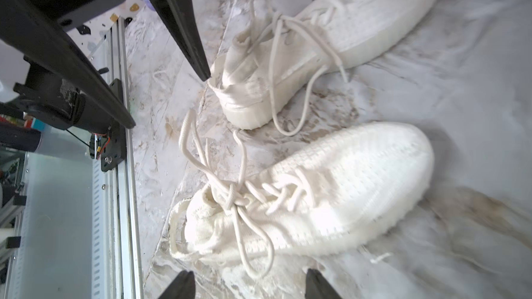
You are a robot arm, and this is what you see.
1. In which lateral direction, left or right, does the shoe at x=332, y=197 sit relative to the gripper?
Right
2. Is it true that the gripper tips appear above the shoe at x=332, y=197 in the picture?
No
